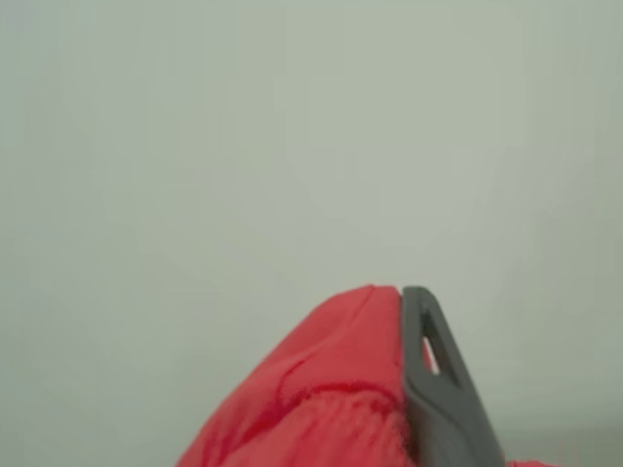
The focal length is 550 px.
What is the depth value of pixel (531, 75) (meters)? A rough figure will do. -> 0.52 meters.
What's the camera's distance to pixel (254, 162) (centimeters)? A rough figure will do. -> 56 centimeters.
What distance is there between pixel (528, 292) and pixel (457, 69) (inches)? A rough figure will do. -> 10 inches.
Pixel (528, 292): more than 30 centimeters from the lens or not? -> Yes.
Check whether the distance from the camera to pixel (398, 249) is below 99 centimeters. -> Yes.
